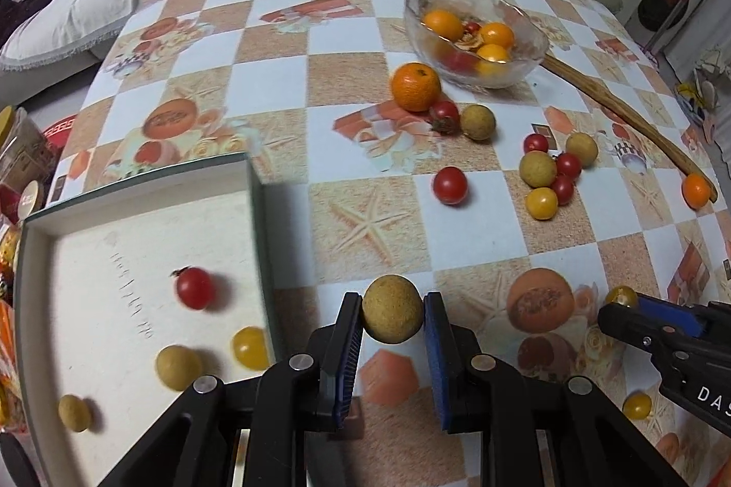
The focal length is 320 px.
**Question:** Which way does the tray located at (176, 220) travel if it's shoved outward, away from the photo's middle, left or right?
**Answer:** left

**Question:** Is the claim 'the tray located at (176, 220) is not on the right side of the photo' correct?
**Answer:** yes

